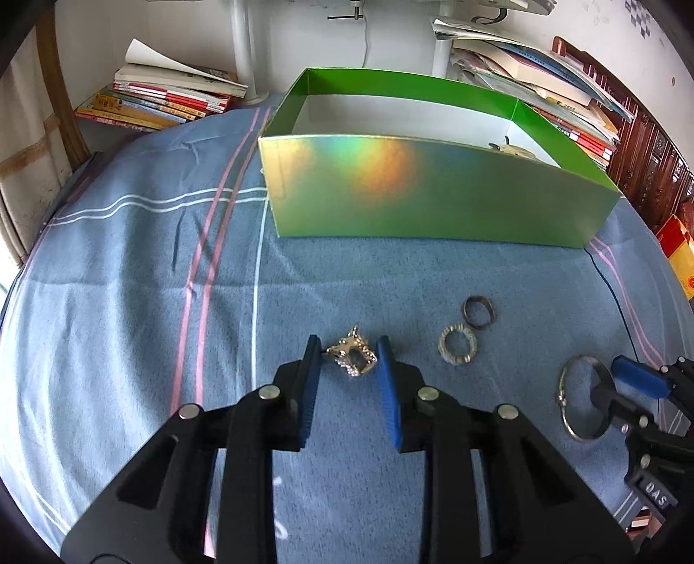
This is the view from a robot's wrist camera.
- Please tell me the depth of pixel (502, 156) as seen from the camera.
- 11.9 centimetres from the camera.
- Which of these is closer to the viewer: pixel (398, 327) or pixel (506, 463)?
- The closer one is pixel (506, 463).
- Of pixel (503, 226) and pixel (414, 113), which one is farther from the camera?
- Pixel (414, 113) is deeper.
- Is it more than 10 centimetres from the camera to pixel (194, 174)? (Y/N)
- Y
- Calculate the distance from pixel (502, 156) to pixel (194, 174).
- approx 26.9 centimetres
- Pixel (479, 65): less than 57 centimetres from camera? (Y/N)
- Y
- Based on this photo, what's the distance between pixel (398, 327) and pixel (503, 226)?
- Just about 10.7 centimetres.
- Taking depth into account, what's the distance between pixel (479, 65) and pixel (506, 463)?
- Around 43.3 centimetres.
